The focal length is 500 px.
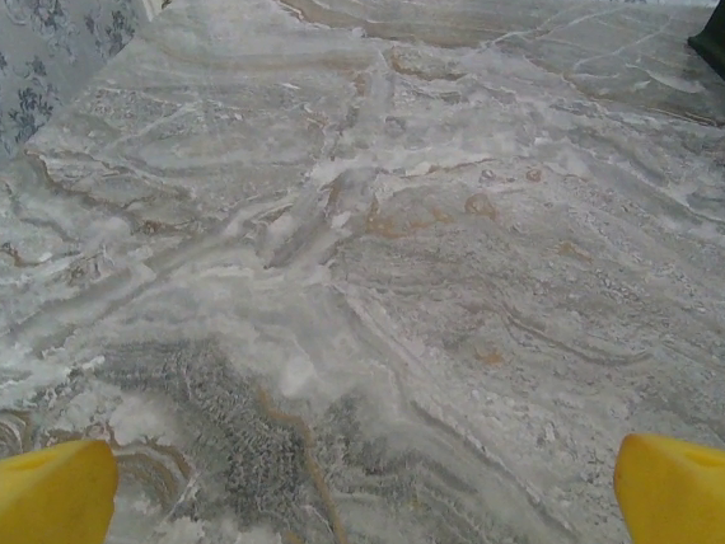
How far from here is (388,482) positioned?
146 millimetres

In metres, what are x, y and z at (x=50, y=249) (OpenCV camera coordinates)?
(-0.133, -0.009, 0.210)

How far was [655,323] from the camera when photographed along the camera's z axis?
17.9 cm

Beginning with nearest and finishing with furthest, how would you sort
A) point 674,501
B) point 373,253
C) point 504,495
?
point 674,501, point 504,495, point 373,253

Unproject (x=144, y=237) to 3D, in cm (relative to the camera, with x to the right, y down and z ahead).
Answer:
(-9.4, -1.5, 21.3)

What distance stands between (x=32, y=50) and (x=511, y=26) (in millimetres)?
311

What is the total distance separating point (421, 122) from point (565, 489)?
0.185 metres

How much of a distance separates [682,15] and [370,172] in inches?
10.03

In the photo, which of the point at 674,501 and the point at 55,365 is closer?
the point at 674,501

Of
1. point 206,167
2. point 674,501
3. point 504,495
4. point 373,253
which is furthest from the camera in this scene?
point 206,167

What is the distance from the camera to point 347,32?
0.326m

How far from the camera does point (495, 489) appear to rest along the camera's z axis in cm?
14.4

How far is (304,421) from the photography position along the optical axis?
0.520 feet

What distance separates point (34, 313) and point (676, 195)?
0.271 metres

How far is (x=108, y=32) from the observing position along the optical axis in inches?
15.06

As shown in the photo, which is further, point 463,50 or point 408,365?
point 463,50

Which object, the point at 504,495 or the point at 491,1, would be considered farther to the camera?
the point at 491,1

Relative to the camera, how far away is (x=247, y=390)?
0.166 m

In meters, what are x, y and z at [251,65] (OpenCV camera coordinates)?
(-0.068, -0.125, 0.303)

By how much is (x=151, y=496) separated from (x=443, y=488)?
3.39 inches

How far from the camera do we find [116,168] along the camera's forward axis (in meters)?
0.243

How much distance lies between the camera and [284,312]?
7.33 inches

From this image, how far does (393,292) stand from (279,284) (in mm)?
45
